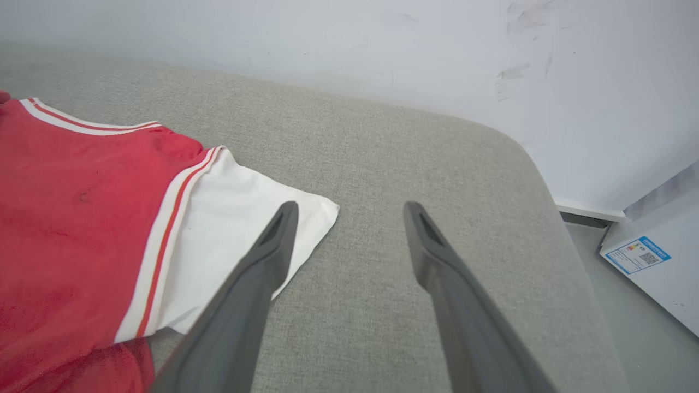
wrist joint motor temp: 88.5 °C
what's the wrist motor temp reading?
The wrist joint motor reads 88.5 °C.
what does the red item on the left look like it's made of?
soft fabric
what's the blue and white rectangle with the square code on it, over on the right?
a label sticker
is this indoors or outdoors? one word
indoors
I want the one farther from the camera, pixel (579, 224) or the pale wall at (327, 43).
pixel (579, 224)
